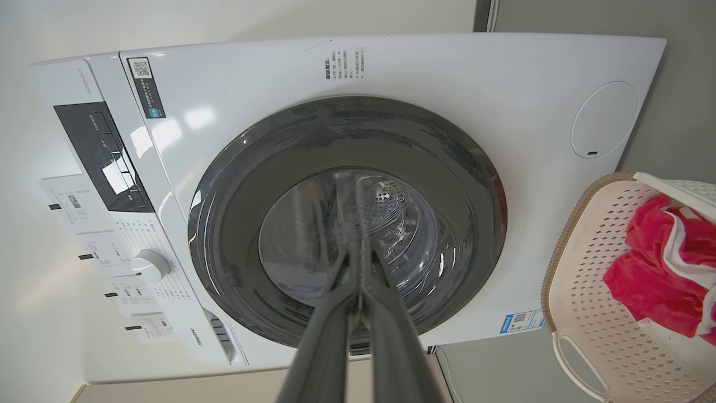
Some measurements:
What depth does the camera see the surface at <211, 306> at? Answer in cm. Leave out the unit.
53.6
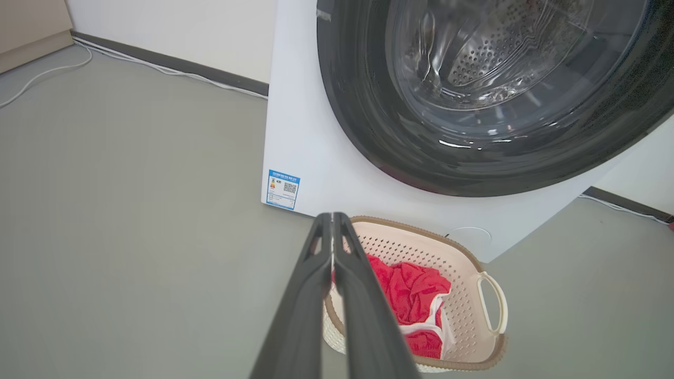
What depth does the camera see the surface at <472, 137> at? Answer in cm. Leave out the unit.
44.5
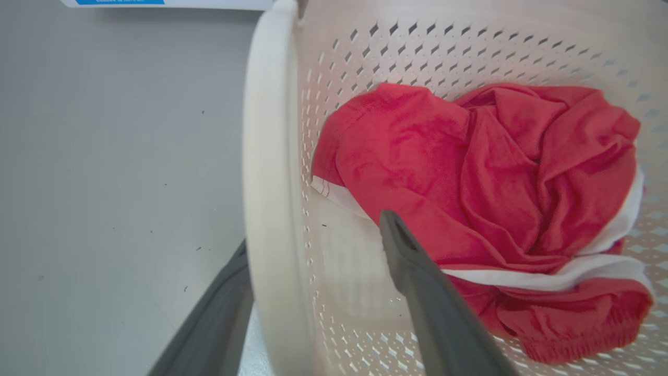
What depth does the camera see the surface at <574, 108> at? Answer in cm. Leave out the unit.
17.7
